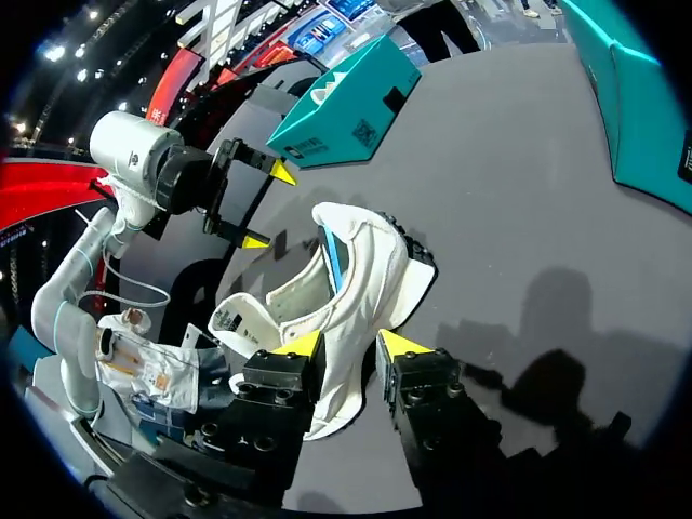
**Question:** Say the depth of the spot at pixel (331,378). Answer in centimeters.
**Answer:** 18.7 centimeters.

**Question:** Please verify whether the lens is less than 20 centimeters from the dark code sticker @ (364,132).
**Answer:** No.

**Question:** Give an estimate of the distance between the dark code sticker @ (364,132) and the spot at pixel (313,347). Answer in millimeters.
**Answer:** 392 millimeters.

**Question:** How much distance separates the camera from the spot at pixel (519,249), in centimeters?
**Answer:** 16.7 centimeters.

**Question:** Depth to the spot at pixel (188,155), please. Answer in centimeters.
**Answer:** 20.3 centimeters.

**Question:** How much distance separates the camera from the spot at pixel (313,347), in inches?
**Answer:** 3.9 inches.

